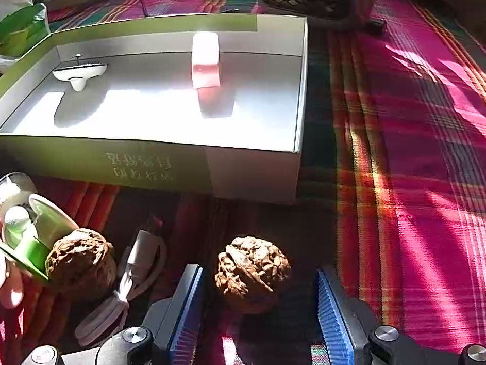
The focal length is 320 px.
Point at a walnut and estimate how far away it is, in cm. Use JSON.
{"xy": [252, 270], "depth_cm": 10.8}
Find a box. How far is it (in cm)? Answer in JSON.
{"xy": [140, 127], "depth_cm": 18.5}
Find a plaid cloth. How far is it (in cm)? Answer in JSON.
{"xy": [446, 207], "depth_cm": 14.8}
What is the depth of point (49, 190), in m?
0.159
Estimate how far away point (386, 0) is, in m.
0.365
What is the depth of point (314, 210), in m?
0.149
